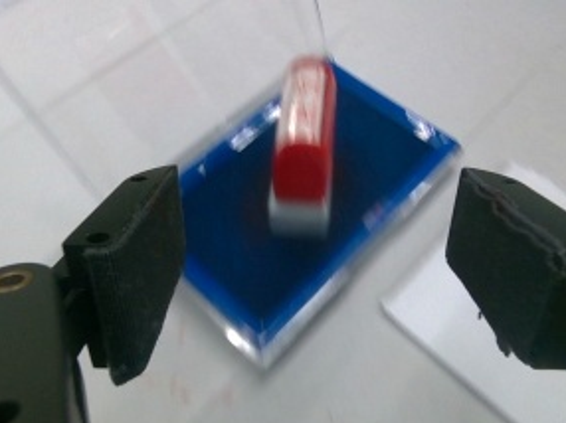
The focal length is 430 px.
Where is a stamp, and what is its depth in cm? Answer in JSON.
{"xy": [301, 139], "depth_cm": 14.7}
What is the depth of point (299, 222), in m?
0.17
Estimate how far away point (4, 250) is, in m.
0.19
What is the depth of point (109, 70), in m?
0.24
